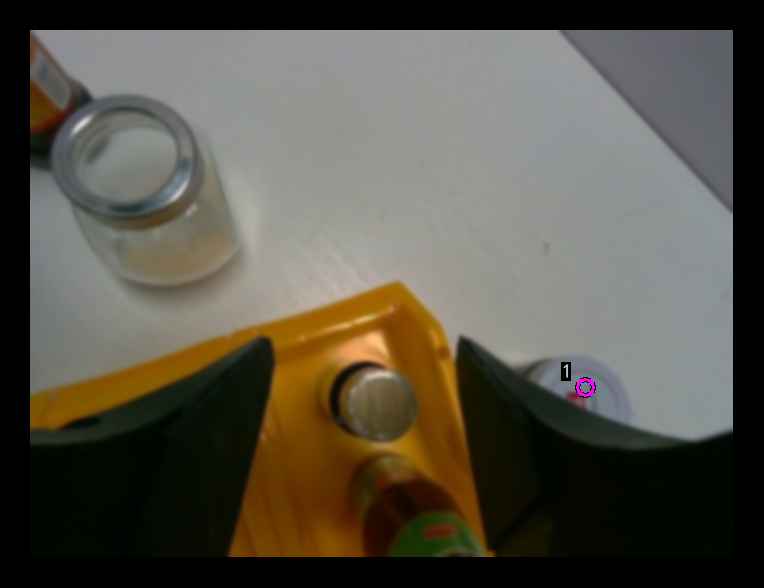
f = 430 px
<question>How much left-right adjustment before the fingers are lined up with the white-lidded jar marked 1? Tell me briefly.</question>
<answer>Roughly 0.12 m to the right.</answer>
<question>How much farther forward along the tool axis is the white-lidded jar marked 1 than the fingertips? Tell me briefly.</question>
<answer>Something like 0.03 m.</answer>
